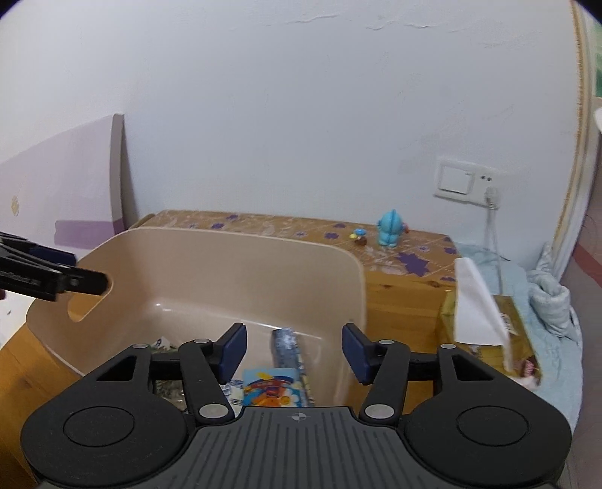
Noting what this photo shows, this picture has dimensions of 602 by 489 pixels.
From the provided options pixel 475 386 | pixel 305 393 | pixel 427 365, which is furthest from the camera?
pixel 305 393

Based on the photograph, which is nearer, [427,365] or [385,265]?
[427,365]

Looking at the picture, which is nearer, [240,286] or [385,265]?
[240,286]

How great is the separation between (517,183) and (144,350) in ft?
2.362

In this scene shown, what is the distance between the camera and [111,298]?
0.298m

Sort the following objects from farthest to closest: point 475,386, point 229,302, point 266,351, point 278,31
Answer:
point 278,31
point 229,302
point 266,351
point 475,386

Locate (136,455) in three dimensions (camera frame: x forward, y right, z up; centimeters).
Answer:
(3.8, -3.1, -3.7)

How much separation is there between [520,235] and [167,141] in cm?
91.3

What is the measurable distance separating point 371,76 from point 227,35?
0.325 m

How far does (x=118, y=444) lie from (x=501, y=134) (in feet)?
2.295

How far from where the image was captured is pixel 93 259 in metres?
0.268

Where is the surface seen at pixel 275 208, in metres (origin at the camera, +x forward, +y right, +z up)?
(0.647, -0.056, 0.130)

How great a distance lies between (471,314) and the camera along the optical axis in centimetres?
26.5

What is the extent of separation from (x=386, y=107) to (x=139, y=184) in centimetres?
66.4

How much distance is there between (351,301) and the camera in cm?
25.2

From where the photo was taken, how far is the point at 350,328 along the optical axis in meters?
0.123

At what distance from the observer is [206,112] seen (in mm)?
552

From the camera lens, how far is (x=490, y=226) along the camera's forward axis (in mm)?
553

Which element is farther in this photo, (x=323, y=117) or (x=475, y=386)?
(x=323, y=117)

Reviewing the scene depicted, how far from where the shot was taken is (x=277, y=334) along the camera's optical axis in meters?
0.298

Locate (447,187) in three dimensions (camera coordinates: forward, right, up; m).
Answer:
(0.535, 0.322, 0.166)

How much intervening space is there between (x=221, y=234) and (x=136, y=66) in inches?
24.32

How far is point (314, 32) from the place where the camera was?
1.388 ft
